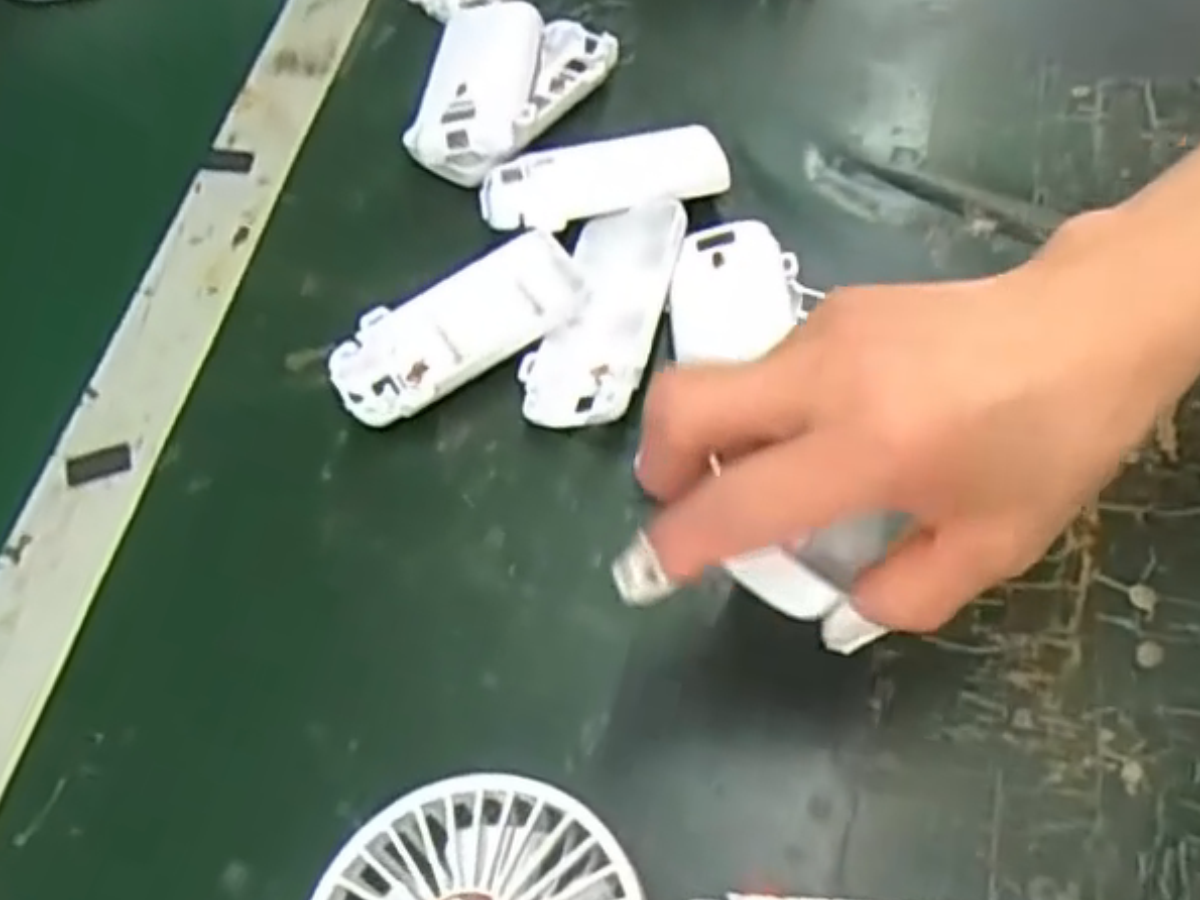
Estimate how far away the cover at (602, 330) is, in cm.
40.5
